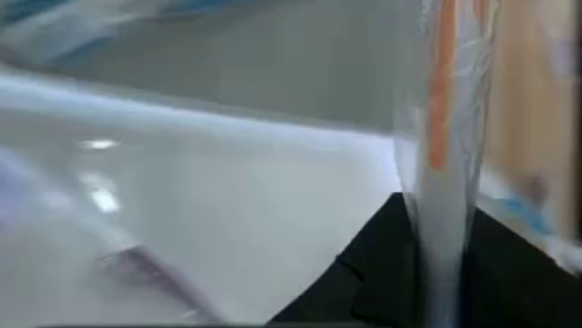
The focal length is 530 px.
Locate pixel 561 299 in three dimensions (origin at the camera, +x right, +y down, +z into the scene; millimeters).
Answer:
(33, 17, 61)

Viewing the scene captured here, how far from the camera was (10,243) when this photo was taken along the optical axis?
19.9 centimetres

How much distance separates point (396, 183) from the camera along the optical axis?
0.302 meters

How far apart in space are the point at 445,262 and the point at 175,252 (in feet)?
0.575

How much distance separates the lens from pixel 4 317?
20.5cm

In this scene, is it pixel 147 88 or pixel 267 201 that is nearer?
pixel 147 88

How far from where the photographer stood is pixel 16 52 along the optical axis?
8.03 inches

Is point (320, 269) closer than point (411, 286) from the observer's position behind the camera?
No

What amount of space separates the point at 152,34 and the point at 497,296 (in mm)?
201

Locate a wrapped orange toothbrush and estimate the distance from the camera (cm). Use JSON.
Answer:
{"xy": [450, 73], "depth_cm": 7.0}

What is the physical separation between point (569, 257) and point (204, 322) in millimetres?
299

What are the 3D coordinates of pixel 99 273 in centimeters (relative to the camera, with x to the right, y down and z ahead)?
(-7.1, 4.1, 21.7)

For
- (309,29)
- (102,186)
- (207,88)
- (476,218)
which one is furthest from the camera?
(309,29)

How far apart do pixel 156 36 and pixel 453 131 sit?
0.189 metres

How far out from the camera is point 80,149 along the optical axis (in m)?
0.202

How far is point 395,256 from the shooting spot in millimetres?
76

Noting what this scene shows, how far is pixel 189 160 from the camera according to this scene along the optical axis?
0.790 feet

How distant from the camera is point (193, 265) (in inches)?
9.47
